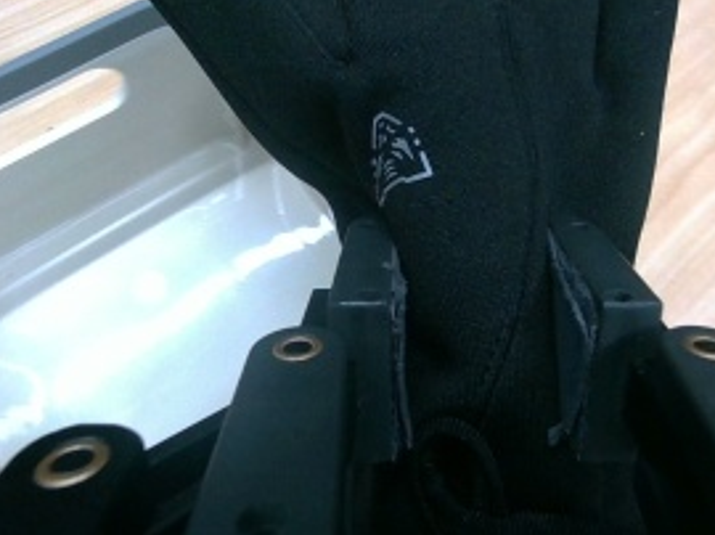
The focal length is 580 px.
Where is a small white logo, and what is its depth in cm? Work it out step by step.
Position in the image: (398, 162)
Endpoints: (375, 117), (405, 185)
Span in the image = sqrt((405 - 375)^2 + (185 - 117)^2) = 74 px
Actual span ≈ 1.2 cm
Distance = focal length * actual span / span in the image = 580 * 1.2 / 74 = 9.4 cm
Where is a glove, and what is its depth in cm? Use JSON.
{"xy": [491, 99], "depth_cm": 9.4}
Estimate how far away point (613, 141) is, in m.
0.10
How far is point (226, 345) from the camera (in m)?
0.26
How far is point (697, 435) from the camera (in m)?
0.06
